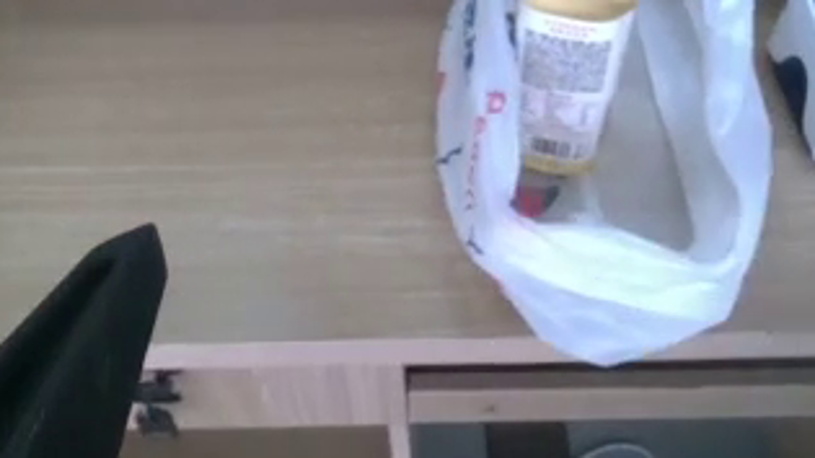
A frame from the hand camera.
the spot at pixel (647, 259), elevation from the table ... 9.0 cm
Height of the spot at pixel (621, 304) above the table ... 6.1 cm
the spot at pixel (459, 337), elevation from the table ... 0.0 cm
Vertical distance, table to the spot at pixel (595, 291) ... 6.7 cm
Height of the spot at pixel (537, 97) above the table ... 6.6 cm
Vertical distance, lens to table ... 41.5 cm
